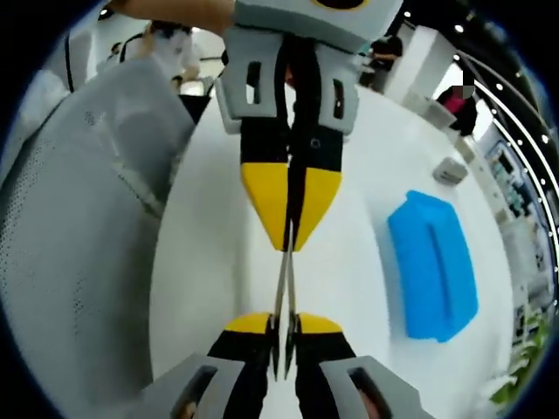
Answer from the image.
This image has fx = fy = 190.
Point (287, 246) is at a depth of 10.3 cm.
Point (162, 218) is at a depth of 16.0 cm.
Point (180, 209) is at a depth of 16.9 cm.
Point (284, 183) is at a depth of 8.7 cm.
Point (223, 287) is at a depth of 14.4 cm.
Point (244, 326) is at a depth of 8.2 cm.
The segment joining point (420, 122) and point (287, 246) has a length of 89.4 cm.
